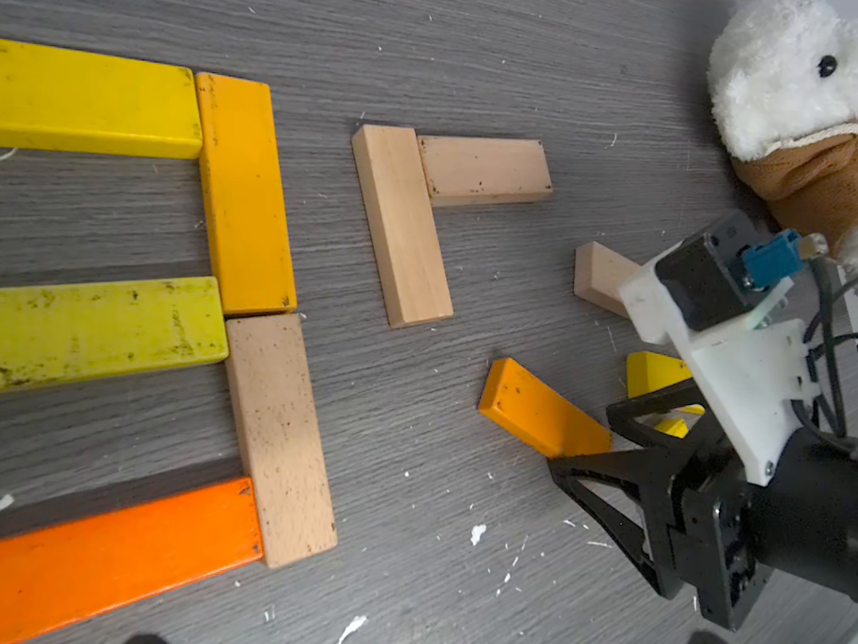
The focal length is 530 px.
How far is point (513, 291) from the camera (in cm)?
30.4
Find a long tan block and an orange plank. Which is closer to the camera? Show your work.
Long tan block: at (410, 267), depth ≈ 24.9 cm
Orange plank: at (40, 580), depth ≈ 16.2 cm
Depths: 16.2 < 24.9
Answer: orange plank
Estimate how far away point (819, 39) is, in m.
0.38
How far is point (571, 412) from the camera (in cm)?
29.2
